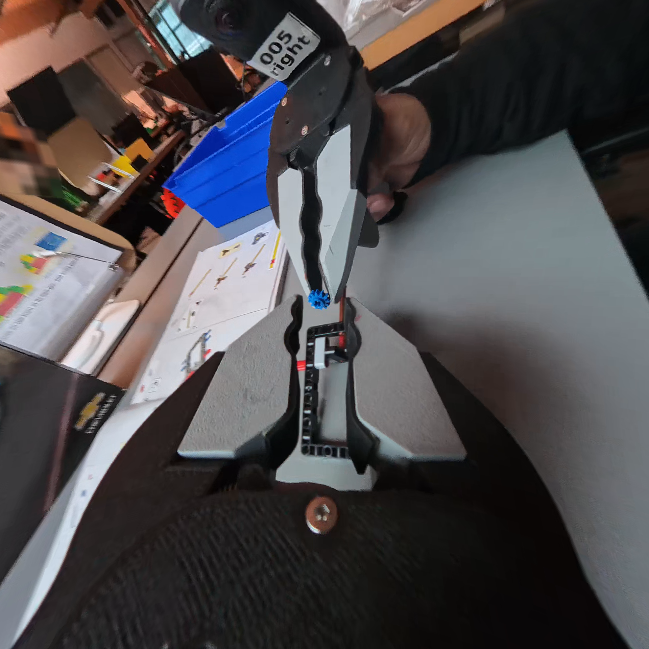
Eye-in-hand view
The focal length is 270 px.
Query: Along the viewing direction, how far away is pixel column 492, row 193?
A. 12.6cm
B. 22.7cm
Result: B. 22.7cm
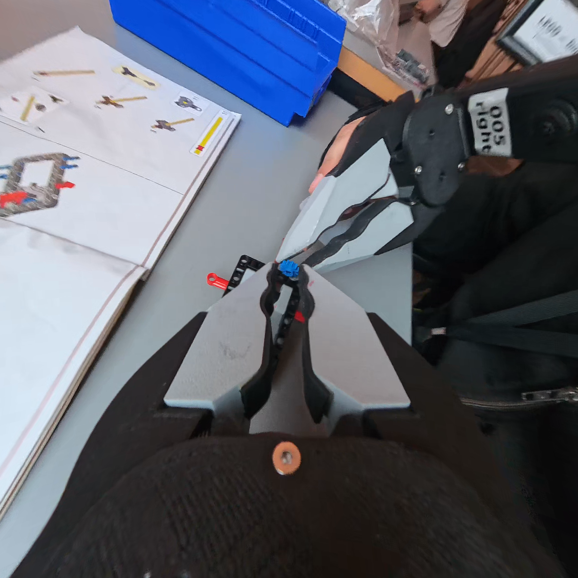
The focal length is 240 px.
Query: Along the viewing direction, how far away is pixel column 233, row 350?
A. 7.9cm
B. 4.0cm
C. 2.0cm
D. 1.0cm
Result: A. 7.9cm
